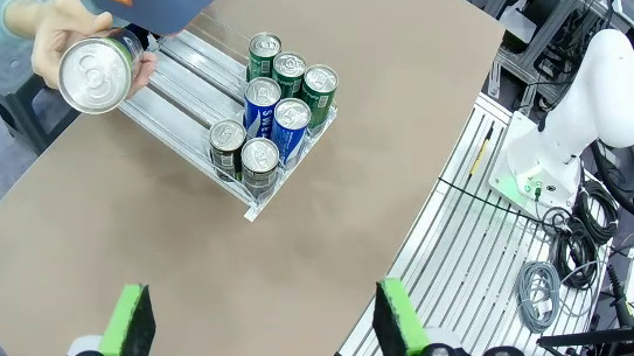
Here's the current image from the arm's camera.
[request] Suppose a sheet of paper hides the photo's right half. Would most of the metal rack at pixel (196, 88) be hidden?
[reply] no
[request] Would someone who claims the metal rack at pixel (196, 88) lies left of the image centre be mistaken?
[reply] no
